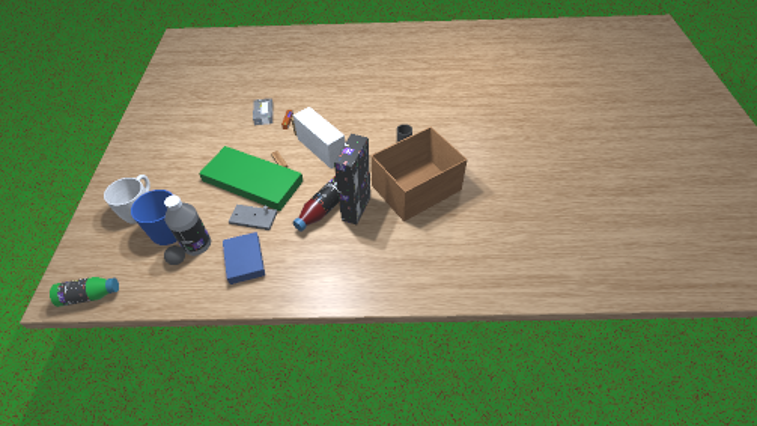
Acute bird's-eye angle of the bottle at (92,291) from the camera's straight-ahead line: 80°
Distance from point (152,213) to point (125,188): 4 in
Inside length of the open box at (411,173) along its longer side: 7 in
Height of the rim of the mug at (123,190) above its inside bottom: 3 in
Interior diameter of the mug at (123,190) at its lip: 3 in
